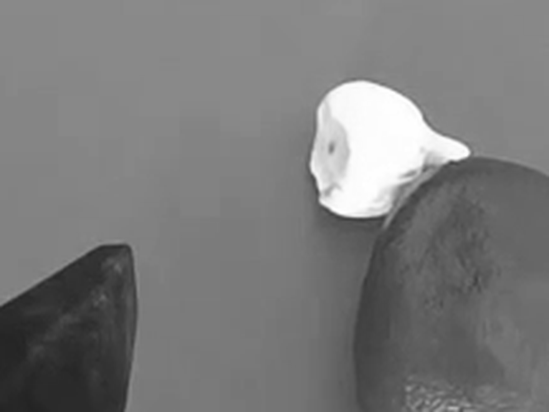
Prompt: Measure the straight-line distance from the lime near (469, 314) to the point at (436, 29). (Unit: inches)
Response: 4.3 in

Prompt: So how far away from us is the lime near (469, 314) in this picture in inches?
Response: 6.3 in

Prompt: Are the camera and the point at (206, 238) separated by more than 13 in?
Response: no

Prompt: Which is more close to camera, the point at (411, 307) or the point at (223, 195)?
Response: the point at (411, 307)

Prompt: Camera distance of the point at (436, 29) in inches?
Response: 9.5 in

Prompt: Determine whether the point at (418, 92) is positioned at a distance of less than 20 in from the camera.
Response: yes

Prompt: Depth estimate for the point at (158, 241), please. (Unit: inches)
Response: 8.5 in

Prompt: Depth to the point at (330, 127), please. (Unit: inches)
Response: 8.3 in

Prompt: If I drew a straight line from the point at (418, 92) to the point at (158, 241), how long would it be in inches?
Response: 3.3 in

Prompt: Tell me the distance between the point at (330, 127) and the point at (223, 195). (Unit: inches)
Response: 1.4 in

